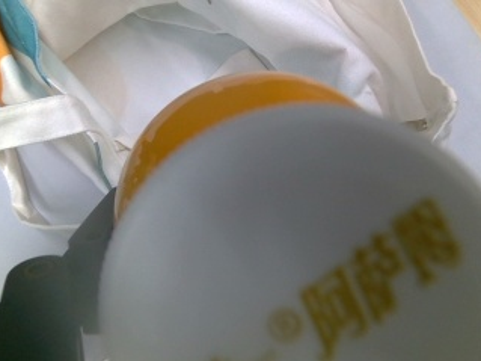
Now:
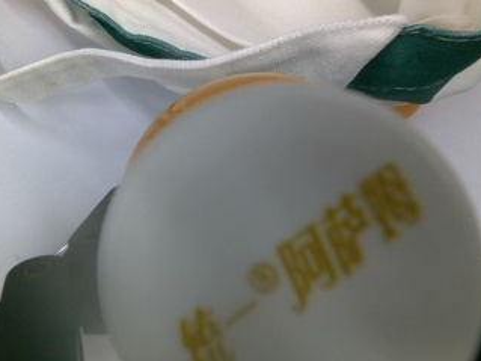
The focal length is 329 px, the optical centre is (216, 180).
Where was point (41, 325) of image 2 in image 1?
on the gripper
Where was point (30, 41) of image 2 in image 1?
[65, 176]
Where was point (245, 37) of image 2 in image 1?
hidden
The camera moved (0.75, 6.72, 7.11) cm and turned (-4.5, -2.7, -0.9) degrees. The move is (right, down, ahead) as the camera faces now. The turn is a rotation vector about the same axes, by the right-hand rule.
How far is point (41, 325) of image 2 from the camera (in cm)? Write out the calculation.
Match in image 1: it moves with the camera, so can't triangulate
Depth by eye ≈ 5.9 cm
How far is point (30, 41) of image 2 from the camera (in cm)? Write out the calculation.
Match in image 1: (65, 176)
Lens distortion: small
Corrected for the turn = (65, 176) rotated by (4.5, 2.7, 0.9) degrees = (83, 148)
Disparity in y = 148 − 41 = 107 px
Pixels from centre = 148 − 180 = -32 px
Depth = (focal length × move down − pixels from centre × move ahead) / disparity = (329 × 6.72 − (-32) × 7.11) / 107 = (2210.88 − (-227.52)) / 107 = 2438.4 / 107 = 22.8 cm
